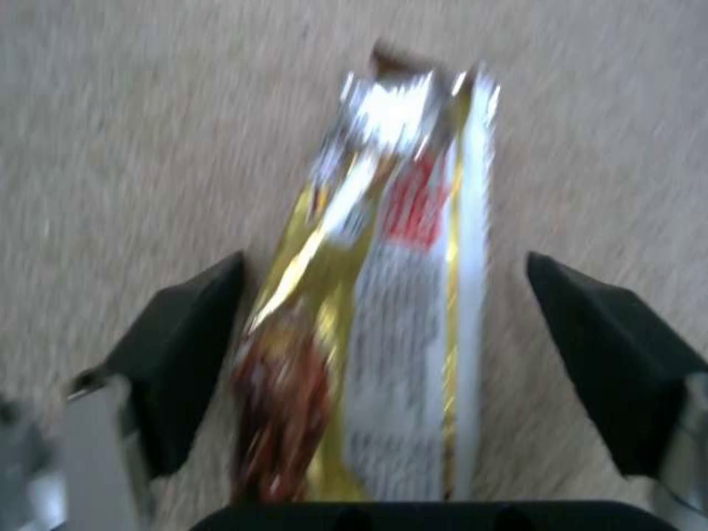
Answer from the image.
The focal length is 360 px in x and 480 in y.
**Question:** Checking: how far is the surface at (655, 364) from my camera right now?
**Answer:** In this image, the depth of the surface at (655, 364) is roughly 77 mm.

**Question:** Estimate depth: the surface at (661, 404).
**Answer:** From the viewpoint of this photo, the surface at (661, 404) is 76 mm away.

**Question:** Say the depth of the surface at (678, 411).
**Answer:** In this image, the depth of the surface at (678, 411) is roughly 75 mm.

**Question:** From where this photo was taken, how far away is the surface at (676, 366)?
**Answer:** The surface at (676, 366) has a depth from the camera of 76 mm.

